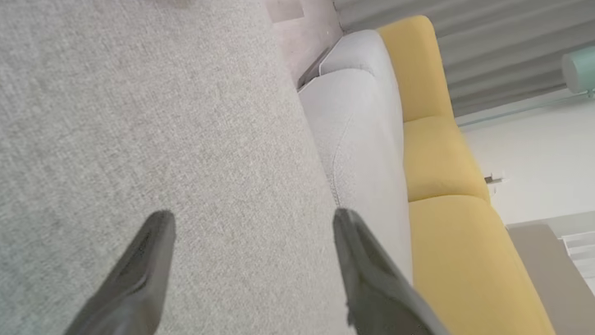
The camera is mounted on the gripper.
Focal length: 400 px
distance from camera to pixel column 505, row 183? I need it in metres. Reply in plain English.
Answer:
It's about 2.36m away.
Given pixel column 426, row 325 and pixel column 549, row 99, return the one farther from the camera. Reply in plain English.
Answer:
Pixel column 549, row 99 lies farther out.
nearer the camera? pixel column 567, row 103 or pixel column 207, row 293
Reply in plain English.
Answer:
Pixel column 207, row 293, it seems.
How far off is pixel column 361, row 277 from whoever took this picture? I need it in metres. Reply in plain English.
Answer:
Roughly 0.08m from the viewpoint.
What distance is pixel column 575, row 228 from the camera at? I need it in metres. Reply in plain English.
Answer:
Maybe 1.90m.
How far apart are pixel column 505, row 183 and pixel column 549, row 99 in real space, point to point? I need it in metres. Reply in plain English.
Answer:
roughly 1.52m
